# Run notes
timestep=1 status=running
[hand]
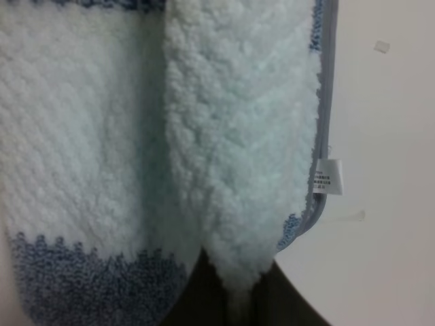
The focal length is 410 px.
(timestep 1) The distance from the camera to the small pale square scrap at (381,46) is 24 cm.
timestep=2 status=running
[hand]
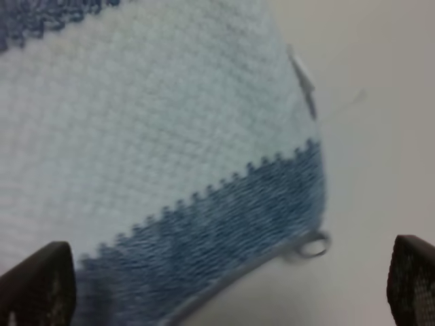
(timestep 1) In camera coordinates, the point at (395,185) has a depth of 28 cm.
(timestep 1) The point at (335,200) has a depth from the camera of 27 cm.
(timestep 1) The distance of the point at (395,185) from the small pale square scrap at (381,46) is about 9 cm.
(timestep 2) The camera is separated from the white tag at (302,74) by 23 cm.
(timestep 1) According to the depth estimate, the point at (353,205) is 27 cm from the camera.
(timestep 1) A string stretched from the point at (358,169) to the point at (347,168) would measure 1 cm.
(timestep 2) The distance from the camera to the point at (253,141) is 21 cm.
